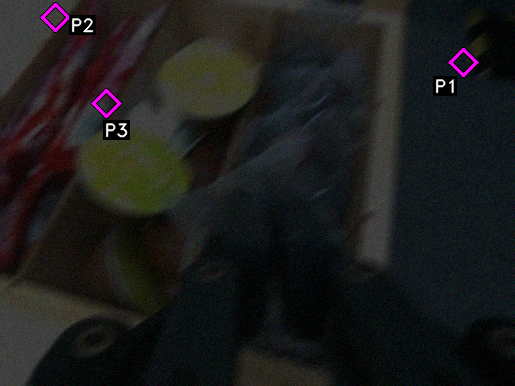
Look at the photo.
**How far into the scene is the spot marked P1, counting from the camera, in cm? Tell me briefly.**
Roughly 112.5 cm from the viewpoint.

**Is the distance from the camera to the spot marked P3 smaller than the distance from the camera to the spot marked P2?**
Yep

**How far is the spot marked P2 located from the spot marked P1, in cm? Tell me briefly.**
Best guess: 122.4 cm.

